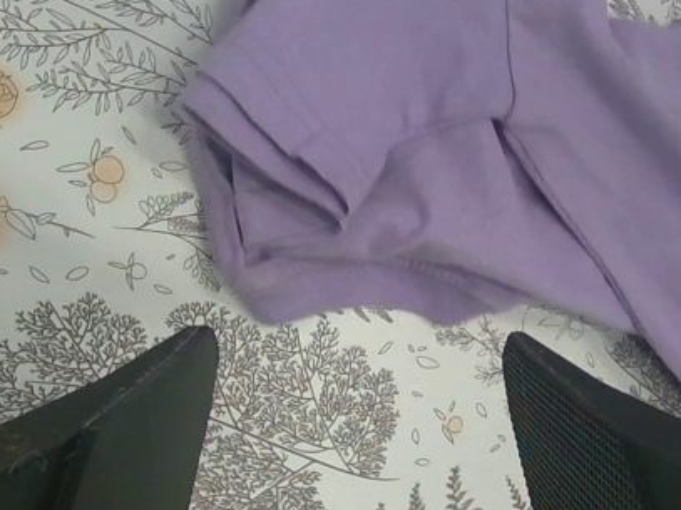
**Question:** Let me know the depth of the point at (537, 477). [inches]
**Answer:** 4.5

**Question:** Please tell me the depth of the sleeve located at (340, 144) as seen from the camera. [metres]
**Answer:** 0.225

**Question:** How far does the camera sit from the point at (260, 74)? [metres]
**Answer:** 0.214

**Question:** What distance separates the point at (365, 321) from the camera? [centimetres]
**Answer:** 26.7

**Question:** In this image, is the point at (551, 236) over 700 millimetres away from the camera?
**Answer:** nope

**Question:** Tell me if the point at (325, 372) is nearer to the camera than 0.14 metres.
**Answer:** nope

